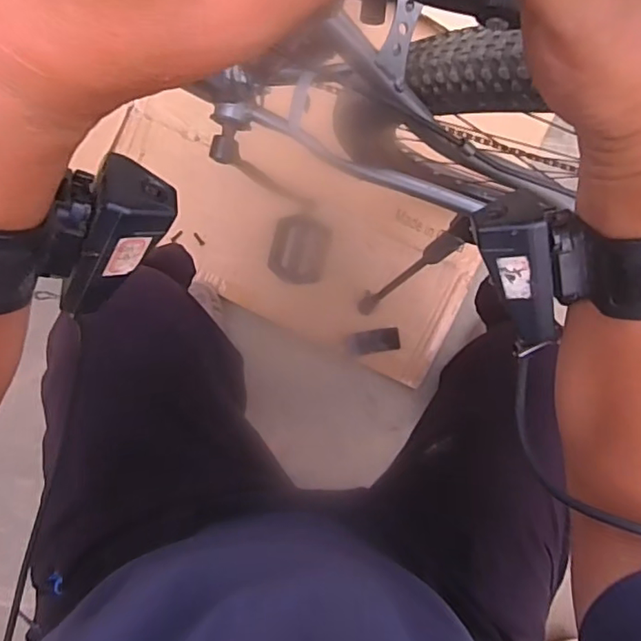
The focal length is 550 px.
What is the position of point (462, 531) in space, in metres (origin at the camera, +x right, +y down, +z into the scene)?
(0.116, 0.171, 0.446)

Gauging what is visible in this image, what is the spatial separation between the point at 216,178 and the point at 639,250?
0.71 m

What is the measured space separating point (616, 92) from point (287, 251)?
1.893 ft

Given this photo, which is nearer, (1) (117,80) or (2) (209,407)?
(1) (117,80)

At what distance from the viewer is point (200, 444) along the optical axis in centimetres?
45.5

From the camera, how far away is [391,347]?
858 mm

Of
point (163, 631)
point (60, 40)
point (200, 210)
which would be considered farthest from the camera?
point (200, 210)

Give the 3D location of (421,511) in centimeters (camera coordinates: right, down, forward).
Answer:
(8.4, 16.0, 45.9)

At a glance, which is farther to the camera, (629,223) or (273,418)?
(273,418)

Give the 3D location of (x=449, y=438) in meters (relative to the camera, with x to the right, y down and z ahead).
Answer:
(0.110, 0.100, 0.465)

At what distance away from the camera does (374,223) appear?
81.1 centimetres

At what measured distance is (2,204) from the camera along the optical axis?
0.554 feet

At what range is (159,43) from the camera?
0.459 ft

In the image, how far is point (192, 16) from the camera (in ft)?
0.45

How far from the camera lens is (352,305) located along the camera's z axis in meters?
0.85

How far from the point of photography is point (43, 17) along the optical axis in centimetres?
13.3

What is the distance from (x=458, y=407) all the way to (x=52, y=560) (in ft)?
1.15

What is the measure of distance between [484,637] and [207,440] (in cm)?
26.5

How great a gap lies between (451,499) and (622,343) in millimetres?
253

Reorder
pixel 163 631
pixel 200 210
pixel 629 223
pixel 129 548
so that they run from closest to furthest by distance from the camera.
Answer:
pixel 629 223 → pixel 163 631 → pixel 129 548 → pixel 200 210

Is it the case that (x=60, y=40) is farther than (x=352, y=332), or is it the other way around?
(x=352, y=332)

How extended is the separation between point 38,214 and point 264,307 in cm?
67.9

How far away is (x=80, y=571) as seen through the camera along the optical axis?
0.43 m
